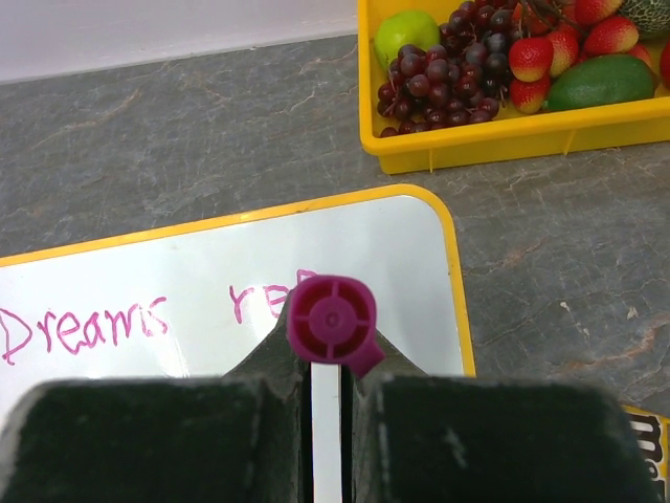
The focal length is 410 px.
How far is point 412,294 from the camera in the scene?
206 mm

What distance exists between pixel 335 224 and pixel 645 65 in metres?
0.339

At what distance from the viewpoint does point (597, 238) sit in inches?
13.71

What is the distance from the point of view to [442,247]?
0.657 ft

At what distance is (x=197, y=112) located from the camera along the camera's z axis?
0.544 m

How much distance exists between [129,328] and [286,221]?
0.377 feet

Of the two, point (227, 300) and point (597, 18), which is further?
point (597, 18)

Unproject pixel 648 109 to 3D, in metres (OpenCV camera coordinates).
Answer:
(0.254, -0.115, 0.326)

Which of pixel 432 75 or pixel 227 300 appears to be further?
pixel 432 75

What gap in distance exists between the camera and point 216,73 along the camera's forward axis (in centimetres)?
57.3

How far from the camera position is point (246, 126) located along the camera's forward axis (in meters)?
0.511

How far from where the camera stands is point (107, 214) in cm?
49.6

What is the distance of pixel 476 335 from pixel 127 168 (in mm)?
464

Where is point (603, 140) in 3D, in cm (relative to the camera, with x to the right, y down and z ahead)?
(24.8, -10.2, 37.2)

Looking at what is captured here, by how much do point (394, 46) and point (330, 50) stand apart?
142 mm

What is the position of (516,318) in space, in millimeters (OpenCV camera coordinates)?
(150, 54, 334)

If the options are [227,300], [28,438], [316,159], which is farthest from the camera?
[316,159]

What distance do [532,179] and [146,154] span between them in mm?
459

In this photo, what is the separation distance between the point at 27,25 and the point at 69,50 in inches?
2.26

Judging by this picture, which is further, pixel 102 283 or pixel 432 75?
pixel 432 75

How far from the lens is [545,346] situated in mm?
319

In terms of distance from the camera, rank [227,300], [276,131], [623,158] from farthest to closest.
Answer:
[276,131] > [623,158] > [227,300]

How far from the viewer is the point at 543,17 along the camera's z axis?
1.301ft
